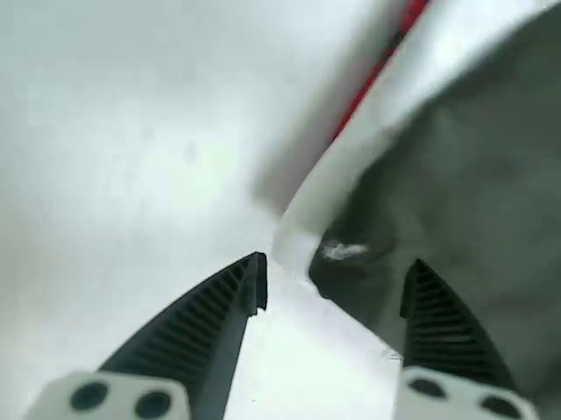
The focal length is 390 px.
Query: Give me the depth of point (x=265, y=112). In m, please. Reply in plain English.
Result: It's about 0.180 meters away.
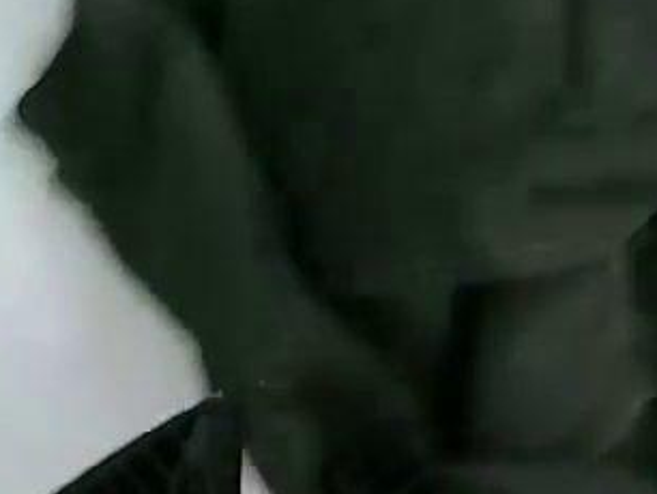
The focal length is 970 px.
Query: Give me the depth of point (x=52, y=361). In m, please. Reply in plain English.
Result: It's about 0.257 meters away.
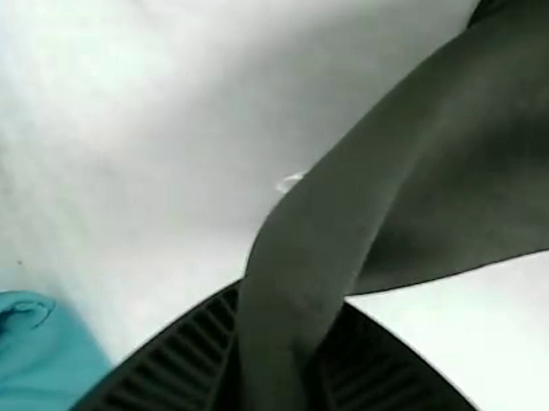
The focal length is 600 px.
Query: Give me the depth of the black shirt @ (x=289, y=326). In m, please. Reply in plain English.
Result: It's about 0.109 meters away.
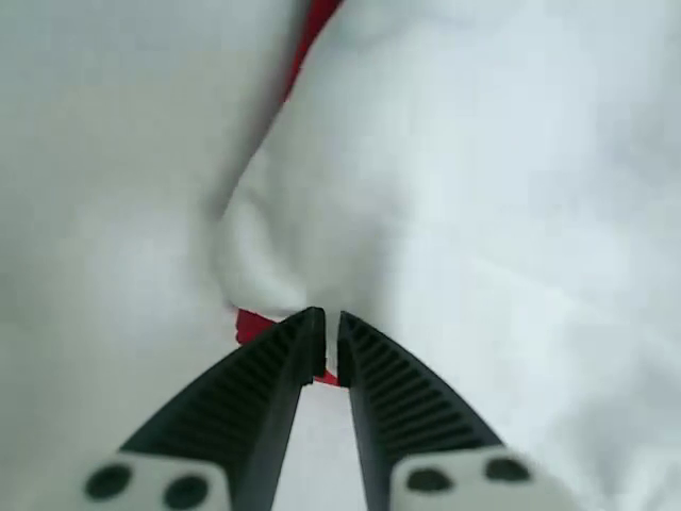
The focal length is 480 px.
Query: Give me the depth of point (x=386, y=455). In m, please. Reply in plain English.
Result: It's about 0.084 meters away.
